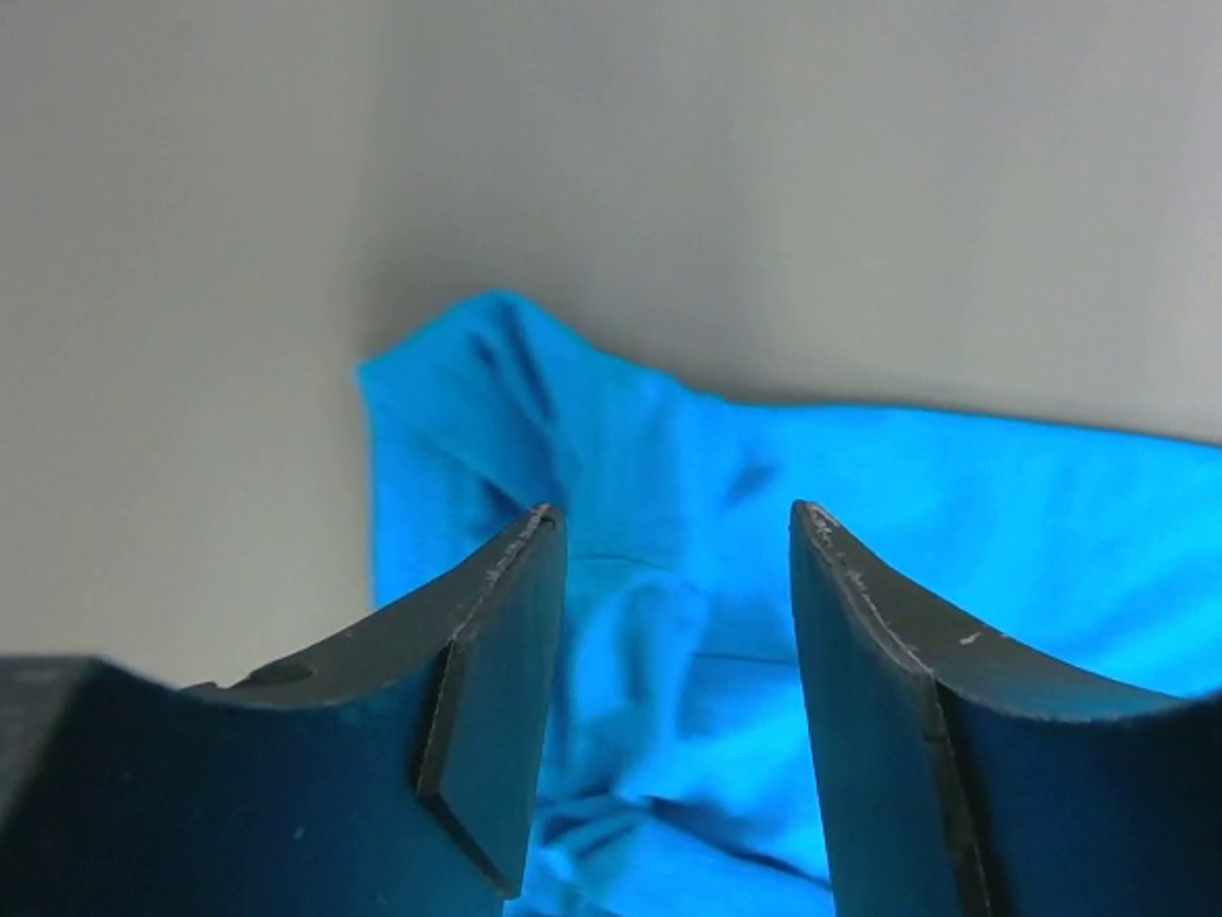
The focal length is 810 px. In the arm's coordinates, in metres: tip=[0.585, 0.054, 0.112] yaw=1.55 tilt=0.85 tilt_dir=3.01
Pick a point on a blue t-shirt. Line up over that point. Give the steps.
Blue t-shirt: pixel (1033, 522)
Spot straight below the gripper: (650, 489)
Error right in the picture ≈ 0.115 m
Error up in the picture ≈ -0.015 m
Picture right, in the arm's axes = (cos(yaw), sin(yaw)) = (cos(1.55), sin(1.55)) = (0.021, 1.000)
Picture up, in the arm's axes = (-sin(yaw), cos(yaw)) = (-1.000, 0.021)
Move = error right × picture right + error up × picture up = 0.115 × (0.021, 1.000) + (-0.015) × (-1.000, 0.021) = (0.017, 0.115) m
Target = tip + move = (0.585, 0.054) + (0.017, 0.115) = (0.602, 0.169) m
Length of the move = √(0.017² + 0.115²) = 0.116 m
Lined up before moving (within 0.02 m)? 0.116 ≥ 0.02, so no
